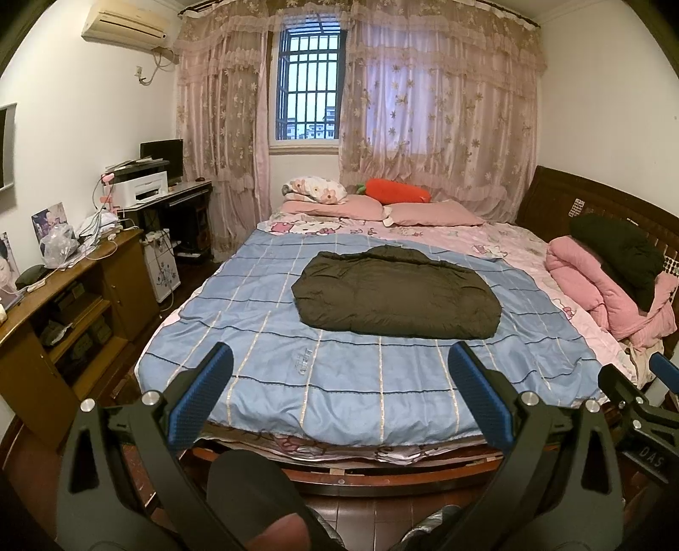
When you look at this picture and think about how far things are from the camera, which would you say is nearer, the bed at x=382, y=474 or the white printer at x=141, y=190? the bed
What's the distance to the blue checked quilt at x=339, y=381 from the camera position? 20.1 inches
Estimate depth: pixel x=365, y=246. 47.2 inches
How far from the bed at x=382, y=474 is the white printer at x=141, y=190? 70.5 inches
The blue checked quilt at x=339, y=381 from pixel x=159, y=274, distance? 60.1 inches
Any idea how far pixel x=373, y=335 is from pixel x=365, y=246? 23.8 inches
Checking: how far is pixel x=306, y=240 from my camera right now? 49.7 inches
